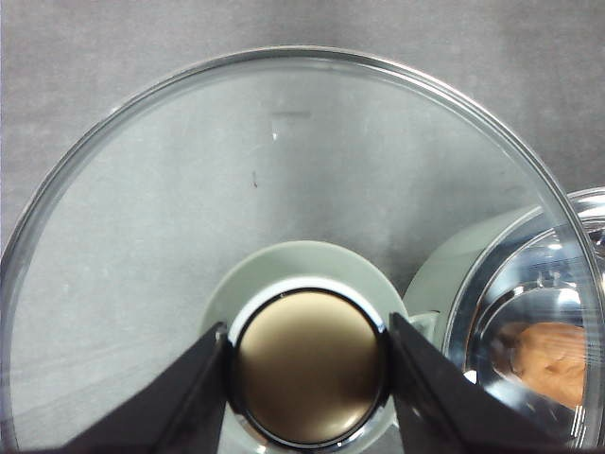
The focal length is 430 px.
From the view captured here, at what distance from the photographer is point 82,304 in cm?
38.3

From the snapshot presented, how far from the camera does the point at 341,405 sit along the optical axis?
101 mm

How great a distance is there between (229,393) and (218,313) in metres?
0.026

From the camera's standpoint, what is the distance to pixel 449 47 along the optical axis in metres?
0.434

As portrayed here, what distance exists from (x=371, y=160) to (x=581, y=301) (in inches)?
10.06

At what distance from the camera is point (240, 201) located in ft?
1.323

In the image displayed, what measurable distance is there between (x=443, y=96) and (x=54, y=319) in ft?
1.224

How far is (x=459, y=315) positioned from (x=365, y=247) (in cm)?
14.2

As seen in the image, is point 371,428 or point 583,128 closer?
point 371,428

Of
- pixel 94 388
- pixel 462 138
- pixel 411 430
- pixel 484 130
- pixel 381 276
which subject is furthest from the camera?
pixel 462 138

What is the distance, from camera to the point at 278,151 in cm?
41.2

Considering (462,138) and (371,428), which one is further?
(462,138)

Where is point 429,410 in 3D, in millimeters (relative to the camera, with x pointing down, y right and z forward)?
(34, 21, 80)

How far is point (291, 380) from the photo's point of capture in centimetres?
10.2

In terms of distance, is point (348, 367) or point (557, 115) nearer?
point (348, 367)

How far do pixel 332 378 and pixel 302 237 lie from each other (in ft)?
0.974

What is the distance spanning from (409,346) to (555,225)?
121 millimetres

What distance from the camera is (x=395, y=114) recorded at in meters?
0.418

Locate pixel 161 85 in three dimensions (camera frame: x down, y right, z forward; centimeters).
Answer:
(-5.5, -6.0, 16.8)

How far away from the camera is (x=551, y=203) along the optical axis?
7.04 inches

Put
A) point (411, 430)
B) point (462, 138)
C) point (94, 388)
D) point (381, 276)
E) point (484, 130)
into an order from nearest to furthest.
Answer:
point (411, 430)
point (381, 276)
point (484, 130)
point (94, 388)
point (462, 138)

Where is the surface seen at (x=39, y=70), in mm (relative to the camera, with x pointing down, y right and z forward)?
(-154, -272, 425)

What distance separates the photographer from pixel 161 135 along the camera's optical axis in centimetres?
41.3
